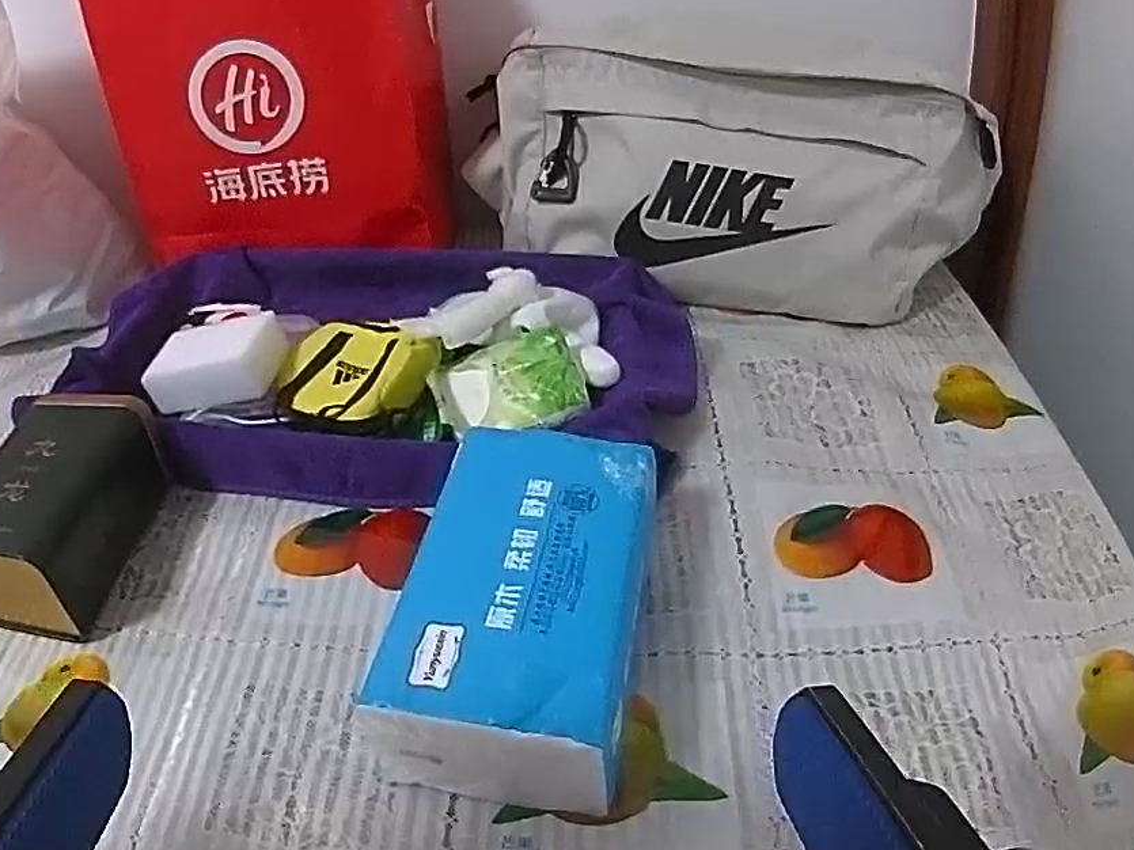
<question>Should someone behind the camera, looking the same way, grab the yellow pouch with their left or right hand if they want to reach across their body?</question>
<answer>Right.</answer>
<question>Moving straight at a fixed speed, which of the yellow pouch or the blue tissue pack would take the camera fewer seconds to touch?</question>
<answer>The blue tissue pack.</answer>
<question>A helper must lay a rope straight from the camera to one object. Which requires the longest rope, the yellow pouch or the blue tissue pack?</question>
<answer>The yellow pouch.</answer>
